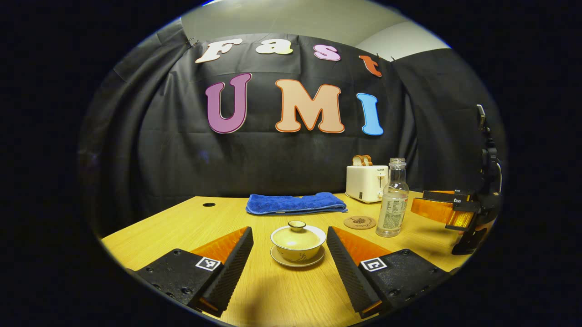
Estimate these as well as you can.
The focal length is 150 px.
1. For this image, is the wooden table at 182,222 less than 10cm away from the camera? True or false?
False.
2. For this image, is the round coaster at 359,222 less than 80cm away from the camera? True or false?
True.
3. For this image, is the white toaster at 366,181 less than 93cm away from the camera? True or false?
True.
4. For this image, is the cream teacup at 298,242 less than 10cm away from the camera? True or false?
False.
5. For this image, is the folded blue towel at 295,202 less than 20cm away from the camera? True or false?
False.
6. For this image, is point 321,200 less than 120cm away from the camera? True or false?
True.
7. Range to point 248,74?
52.5cm.
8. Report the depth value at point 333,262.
18.6cm.
